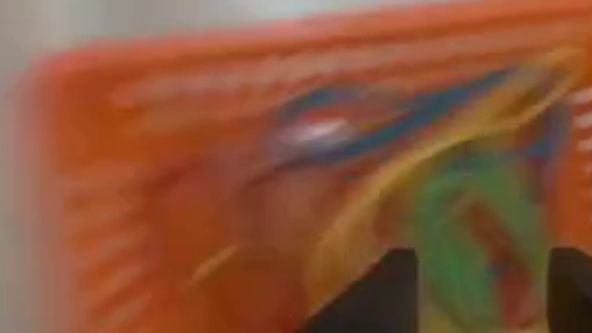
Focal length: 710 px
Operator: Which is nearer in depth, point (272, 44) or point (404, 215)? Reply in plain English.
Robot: The closer one is point (272, 44).
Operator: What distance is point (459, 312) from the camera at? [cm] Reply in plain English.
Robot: I'd say 17.9 cm.
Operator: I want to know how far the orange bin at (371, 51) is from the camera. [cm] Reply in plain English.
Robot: I'd say 15.5 cm.
